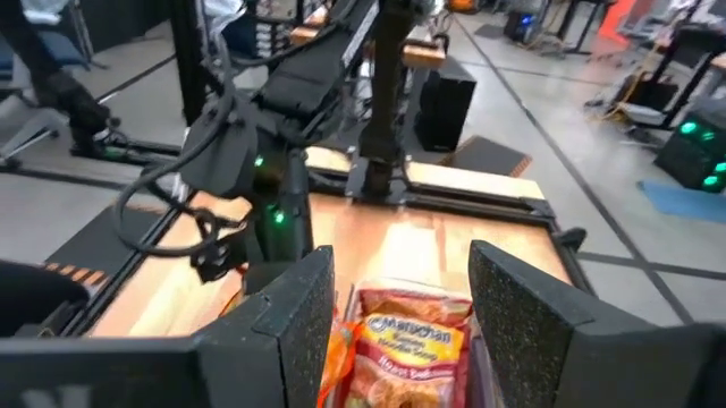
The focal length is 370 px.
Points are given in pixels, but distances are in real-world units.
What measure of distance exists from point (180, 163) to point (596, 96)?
5.153 m

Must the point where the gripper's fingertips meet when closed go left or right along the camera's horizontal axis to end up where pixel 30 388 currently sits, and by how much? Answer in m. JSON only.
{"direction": "left", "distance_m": 0.044}

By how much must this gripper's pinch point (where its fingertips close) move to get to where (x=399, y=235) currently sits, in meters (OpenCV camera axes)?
(0.061, 0.044, 0.591)

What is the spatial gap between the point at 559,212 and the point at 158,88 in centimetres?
334.9

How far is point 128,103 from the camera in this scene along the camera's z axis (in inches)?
116.35

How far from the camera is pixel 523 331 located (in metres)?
0.075

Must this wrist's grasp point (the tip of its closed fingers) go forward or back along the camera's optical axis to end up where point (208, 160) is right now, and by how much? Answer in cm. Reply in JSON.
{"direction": "forward", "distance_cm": 17.0}

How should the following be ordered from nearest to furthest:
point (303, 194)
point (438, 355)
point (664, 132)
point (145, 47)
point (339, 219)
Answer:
point (303, 194) → point (438, 355) → point (339, 219) → point (664, 132) → point (145, 47)

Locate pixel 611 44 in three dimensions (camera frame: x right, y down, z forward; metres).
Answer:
(3.649, -2.300, 5.351)

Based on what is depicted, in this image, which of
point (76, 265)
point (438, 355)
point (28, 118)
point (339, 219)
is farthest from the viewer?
point (28, 118)

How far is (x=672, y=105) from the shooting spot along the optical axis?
11.620 ft

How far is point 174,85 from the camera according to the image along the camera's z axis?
130.89 inches

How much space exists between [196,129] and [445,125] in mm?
2582

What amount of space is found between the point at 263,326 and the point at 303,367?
0.018 m

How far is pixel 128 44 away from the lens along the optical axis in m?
4.058

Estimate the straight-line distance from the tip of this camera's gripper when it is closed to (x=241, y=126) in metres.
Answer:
0.213

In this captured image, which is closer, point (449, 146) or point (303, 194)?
point (303, 194)

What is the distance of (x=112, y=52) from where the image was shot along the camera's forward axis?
3.812 metres

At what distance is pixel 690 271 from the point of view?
203.8cm

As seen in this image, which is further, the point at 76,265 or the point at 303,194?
the point at 76,265

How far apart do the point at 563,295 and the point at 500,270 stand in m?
0.016

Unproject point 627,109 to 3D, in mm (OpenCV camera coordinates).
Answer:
(2679, -936, 3695)

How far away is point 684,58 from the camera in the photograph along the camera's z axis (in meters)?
3.297

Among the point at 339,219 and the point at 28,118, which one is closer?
the point at 339,219

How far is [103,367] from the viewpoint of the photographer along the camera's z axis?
0.118 feet

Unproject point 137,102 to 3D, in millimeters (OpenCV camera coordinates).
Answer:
(-1825, -811, 2989)

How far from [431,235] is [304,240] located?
41.0 cm
